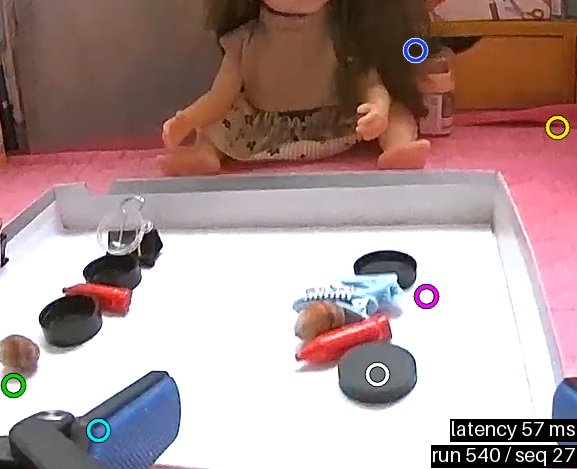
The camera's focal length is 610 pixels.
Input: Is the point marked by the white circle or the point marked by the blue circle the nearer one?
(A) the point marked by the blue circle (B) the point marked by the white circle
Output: B
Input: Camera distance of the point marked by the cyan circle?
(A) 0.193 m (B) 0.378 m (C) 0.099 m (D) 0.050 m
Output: C
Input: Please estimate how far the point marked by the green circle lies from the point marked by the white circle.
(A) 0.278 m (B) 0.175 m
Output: B
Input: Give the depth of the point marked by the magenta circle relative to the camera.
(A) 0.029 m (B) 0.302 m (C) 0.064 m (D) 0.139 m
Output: B
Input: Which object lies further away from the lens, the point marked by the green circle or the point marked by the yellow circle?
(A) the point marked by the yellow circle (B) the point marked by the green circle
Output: A
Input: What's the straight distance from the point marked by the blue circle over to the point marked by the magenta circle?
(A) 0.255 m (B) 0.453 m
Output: A
